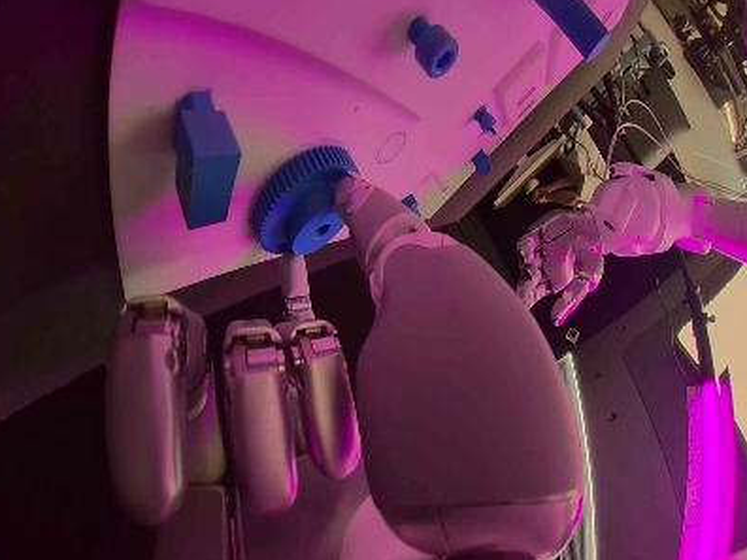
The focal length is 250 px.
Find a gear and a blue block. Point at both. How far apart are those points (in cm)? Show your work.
Gear: pixel (304, 204), depth ≈ 11.2 cm
Blue block: pixel (206, 155), depth ≈ 4.9 cm
Gap across the image ≈ 1.2 cm
Depth gap = 11.2 - 4.9 = 6.3 cm
Straight-line distance = √(gap across the image² + depth gap²) = √(1.2² + 6.3²) = 6.4 cm
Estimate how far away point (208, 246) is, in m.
0.112
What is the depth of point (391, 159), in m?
0.164
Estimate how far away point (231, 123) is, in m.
0.070
